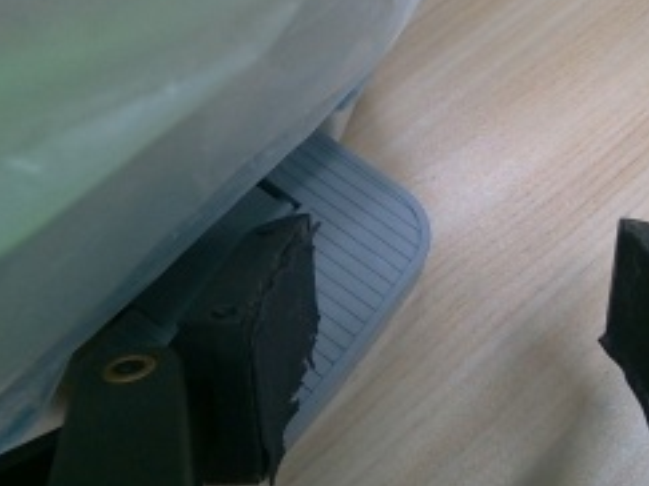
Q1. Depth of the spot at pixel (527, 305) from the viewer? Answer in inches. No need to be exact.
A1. Close to 5 in.

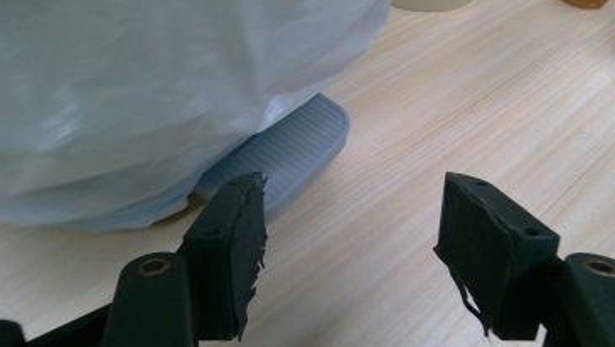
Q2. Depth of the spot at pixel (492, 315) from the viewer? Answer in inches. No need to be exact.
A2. Close to 3 in.

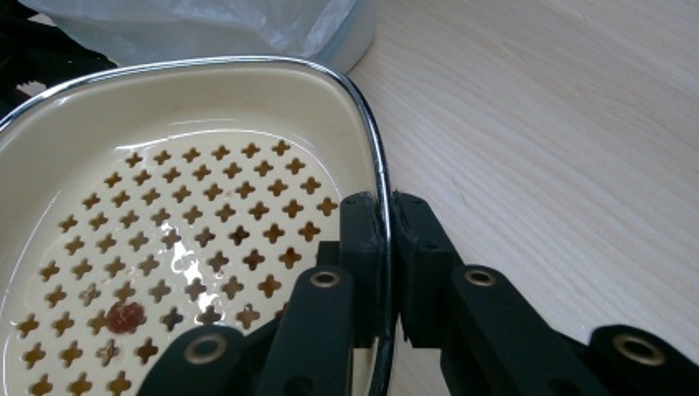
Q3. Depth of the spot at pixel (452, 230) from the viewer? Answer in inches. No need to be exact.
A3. Close to 9 in.

